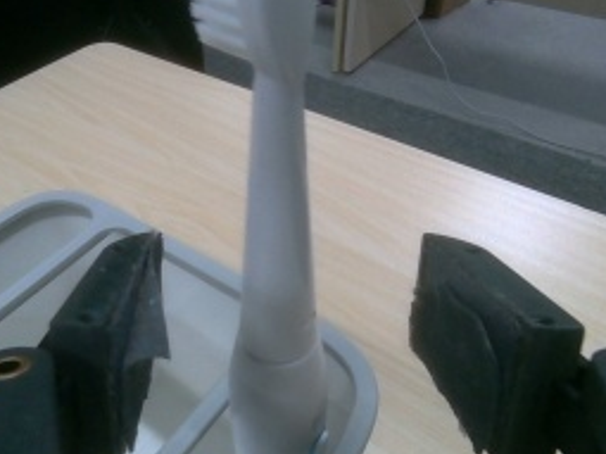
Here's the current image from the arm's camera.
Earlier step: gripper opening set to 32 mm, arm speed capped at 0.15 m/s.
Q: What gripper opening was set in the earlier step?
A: The gripper opening was set to 32 mm.
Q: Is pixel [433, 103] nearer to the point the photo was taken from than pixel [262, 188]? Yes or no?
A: No
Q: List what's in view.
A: Toothbrush, grey tray, wooden table, dark gripper fingers, thin cable
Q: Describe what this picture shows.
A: A white toothbrush stands upright between two dark gripper fingers, with a grey divided tray and a light wood tabletop around it.
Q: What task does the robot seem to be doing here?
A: Grasping or placing a toothbrush
